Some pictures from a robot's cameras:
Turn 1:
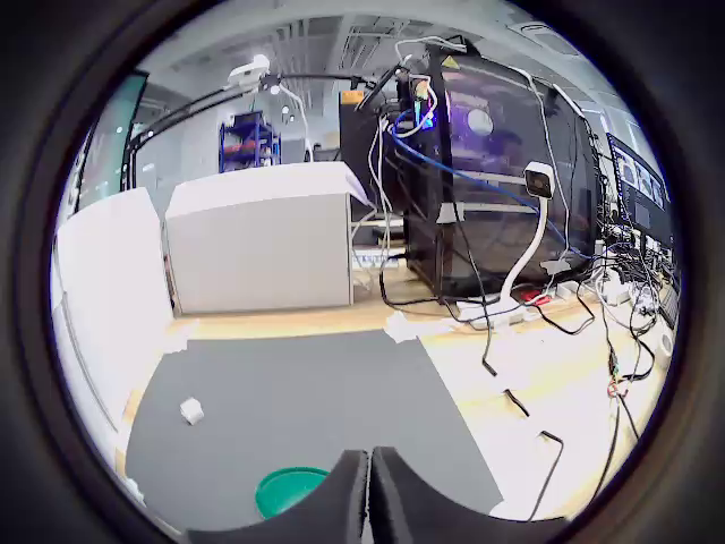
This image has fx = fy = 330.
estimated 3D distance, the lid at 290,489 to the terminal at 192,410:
14.3cm.
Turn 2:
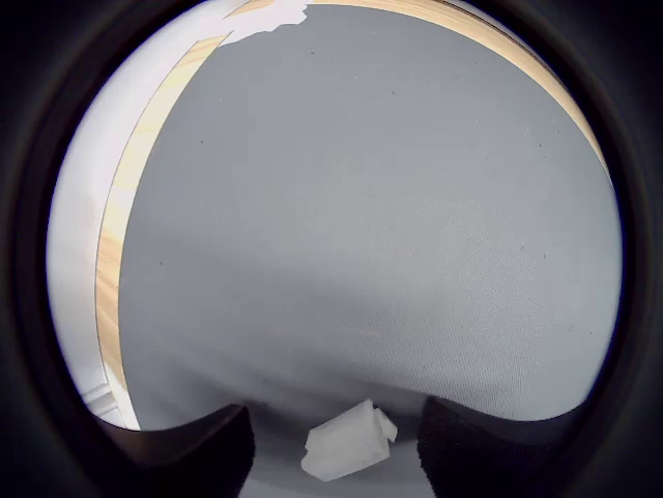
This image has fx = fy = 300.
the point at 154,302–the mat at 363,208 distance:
8.2cm.
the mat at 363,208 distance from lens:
8.2cm.
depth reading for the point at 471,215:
7.9cm.
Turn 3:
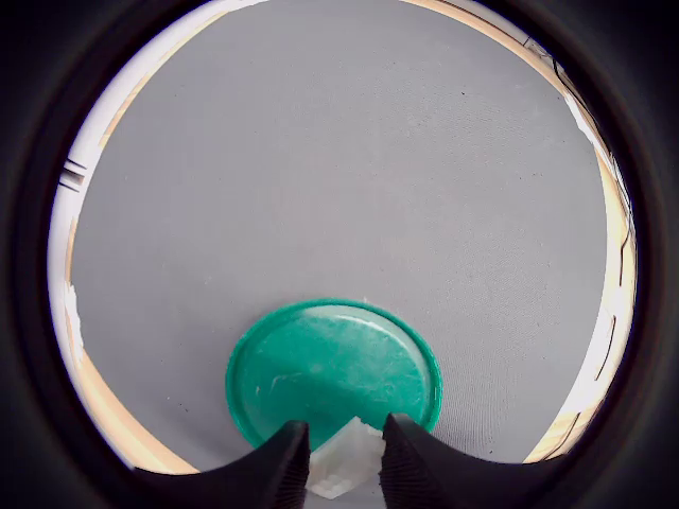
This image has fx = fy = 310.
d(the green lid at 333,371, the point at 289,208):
6.3cm.
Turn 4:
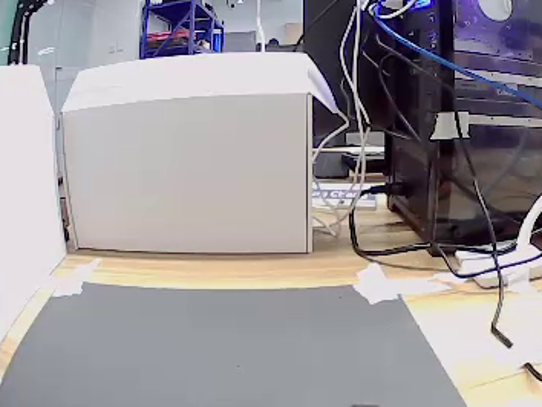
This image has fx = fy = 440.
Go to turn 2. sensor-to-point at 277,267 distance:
8.4cm.
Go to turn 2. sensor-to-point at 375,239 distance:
8.1cm.
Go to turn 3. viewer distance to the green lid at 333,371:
10.4cm.
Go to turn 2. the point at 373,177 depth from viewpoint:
8.2cm.
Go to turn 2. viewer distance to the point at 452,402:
7.1cm.
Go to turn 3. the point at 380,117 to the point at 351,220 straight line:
4.9cm.
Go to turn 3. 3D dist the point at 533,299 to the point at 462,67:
13.5cm.
